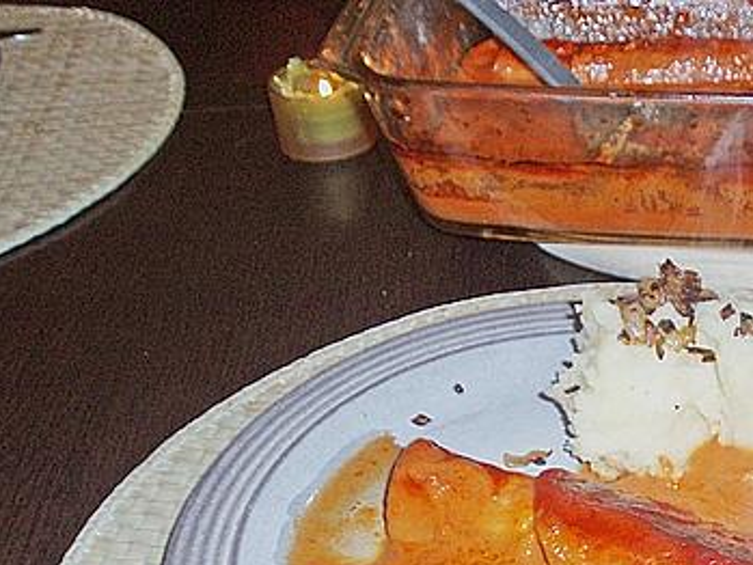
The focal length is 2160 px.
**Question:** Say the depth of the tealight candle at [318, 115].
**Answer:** 0.977m, roughly.

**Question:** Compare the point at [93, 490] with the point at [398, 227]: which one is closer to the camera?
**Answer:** the point at [93, 490]

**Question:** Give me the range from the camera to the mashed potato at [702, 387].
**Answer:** The mashed potato at [702, 387] sits about 0.756m away.

